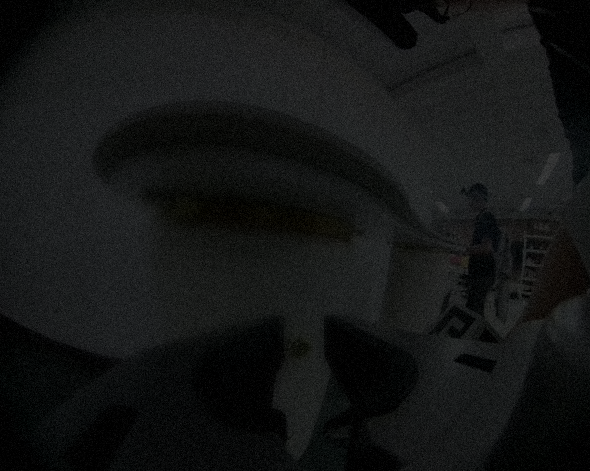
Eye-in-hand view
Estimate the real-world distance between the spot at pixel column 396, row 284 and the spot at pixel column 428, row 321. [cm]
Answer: 25.7 centimetres
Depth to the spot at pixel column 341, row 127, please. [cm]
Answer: 83.7 centimetres
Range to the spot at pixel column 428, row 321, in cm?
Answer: 52.5 centimetres
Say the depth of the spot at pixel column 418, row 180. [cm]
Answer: 135.5 centimetres
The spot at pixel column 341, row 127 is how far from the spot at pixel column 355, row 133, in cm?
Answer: 13.2 centimetres
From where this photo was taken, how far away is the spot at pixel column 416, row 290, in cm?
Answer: 54.3 centimetres
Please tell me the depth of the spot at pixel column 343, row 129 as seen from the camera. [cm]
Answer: 84.5 centimetres
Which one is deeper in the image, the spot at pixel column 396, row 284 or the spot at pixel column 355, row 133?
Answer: the spot at pixel column 355, row 133
